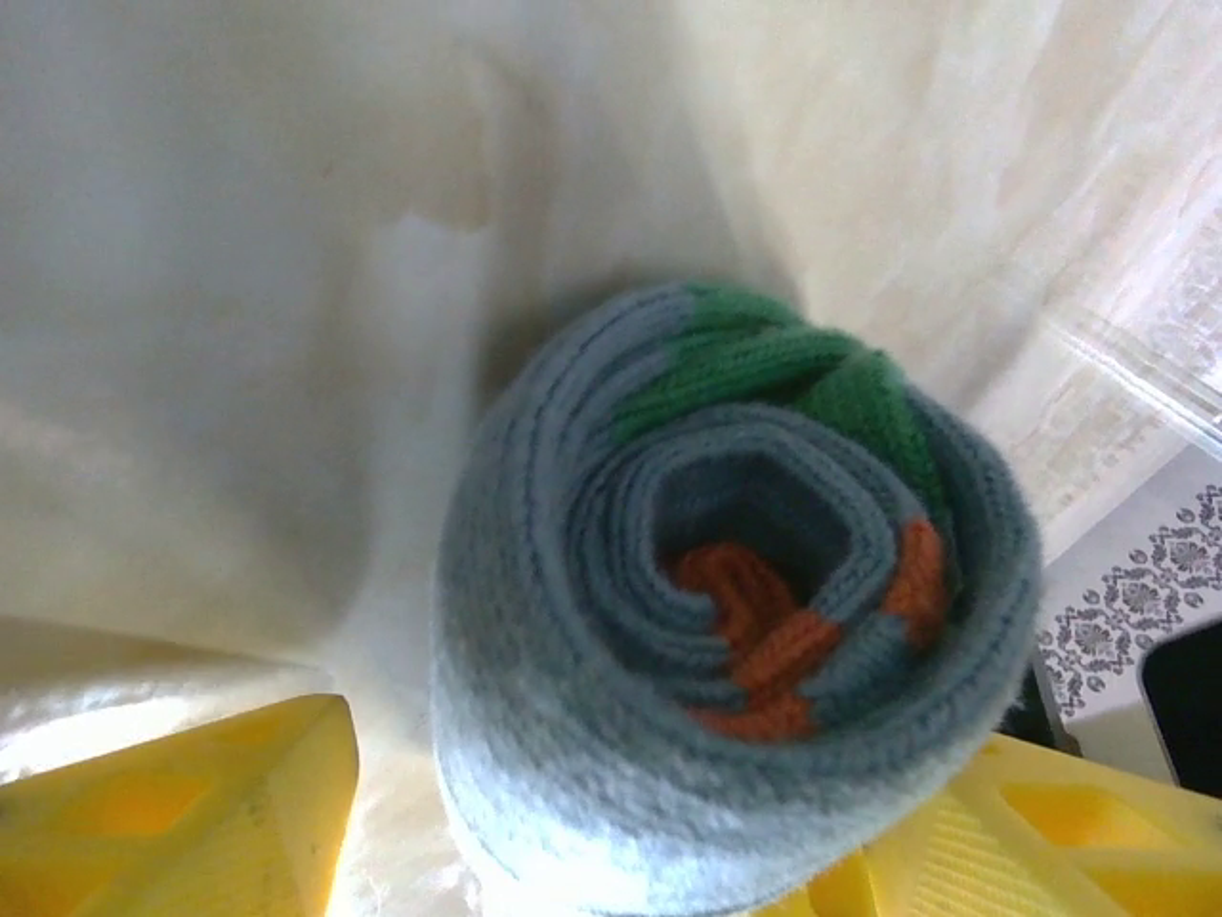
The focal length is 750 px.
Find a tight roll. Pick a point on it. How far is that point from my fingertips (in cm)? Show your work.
Where the fingertips would meet: at (605, 739), depth ≈ 9.4 cm
Tight roll: at (707, 677), depth ≈ 6.5 cm
Forward = object depth - fingertip depth = 6.5 - 9.4 = -2.9 cm
Right of the fingertips ≈ 0.9 cm
Down from the fingertips ≈ -1.6 cm
Straight-line distance = √(forward² + right² + down²) = √((-2.9)² + 0.9² + (-1.6)²) = 3.4 cm
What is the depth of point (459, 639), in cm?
6.5
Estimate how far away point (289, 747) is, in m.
0.076
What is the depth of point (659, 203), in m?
0.070
